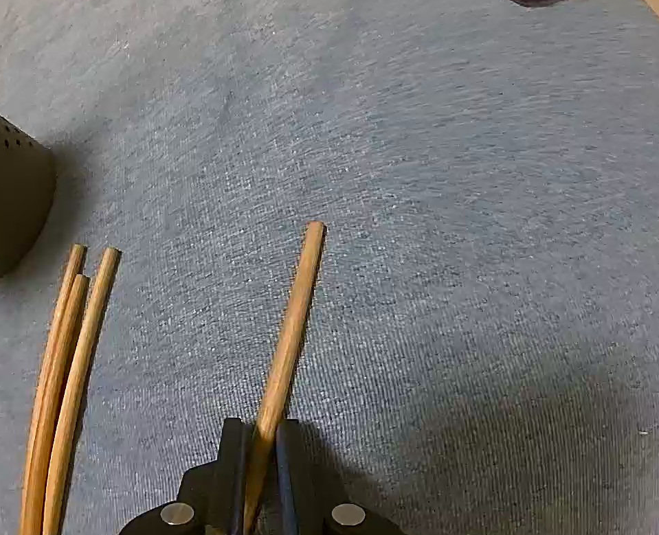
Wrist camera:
Operator: distance camera the chopsticks located at x=62, y=391
Don't guess: give "can't see it" if it isn't shown.
Robot: The chopsticks located at x=62, y=391 appear at a camera distance of 13.4 centimeters.
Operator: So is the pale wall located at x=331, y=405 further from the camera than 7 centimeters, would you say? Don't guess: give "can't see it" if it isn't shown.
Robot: can't see it
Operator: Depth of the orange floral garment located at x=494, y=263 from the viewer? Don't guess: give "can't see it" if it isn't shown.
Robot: can't see it
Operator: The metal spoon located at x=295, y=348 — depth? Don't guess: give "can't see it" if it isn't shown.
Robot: can't see it
